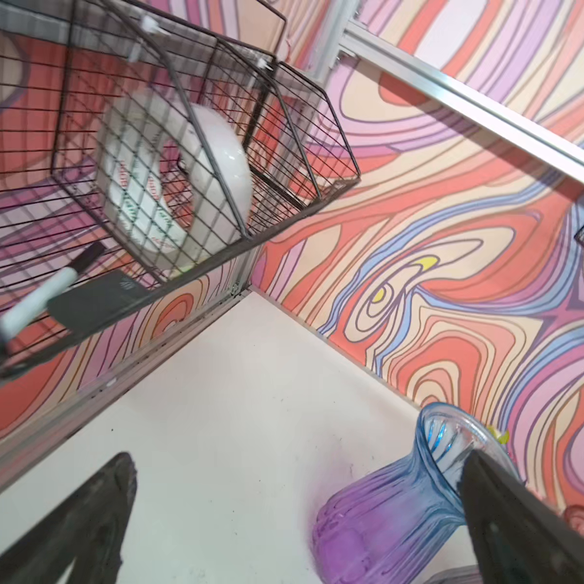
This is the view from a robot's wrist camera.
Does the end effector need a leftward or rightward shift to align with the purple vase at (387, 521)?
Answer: Right
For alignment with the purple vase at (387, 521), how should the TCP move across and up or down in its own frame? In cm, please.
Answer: Right: 8.8 centimeters and down: 23.0 centimeters
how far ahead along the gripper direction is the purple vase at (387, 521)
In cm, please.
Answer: ~11.7 centimeters
